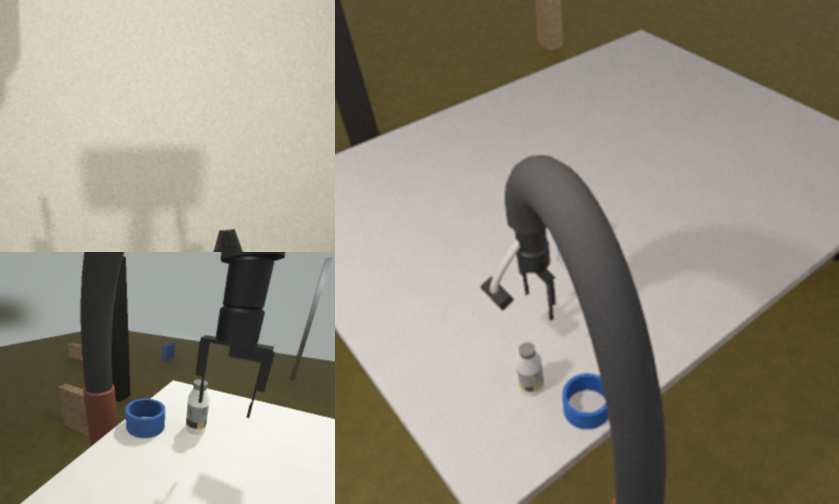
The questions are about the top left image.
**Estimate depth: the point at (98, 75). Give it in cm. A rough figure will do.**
about 19 cm

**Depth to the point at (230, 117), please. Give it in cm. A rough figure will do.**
about 21 cm

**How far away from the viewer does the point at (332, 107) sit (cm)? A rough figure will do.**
about 22 cm

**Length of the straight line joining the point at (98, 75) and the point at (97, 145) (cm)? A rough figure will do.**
about 4 cm

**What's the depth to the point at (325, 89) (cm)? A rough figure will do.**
about 21 cm

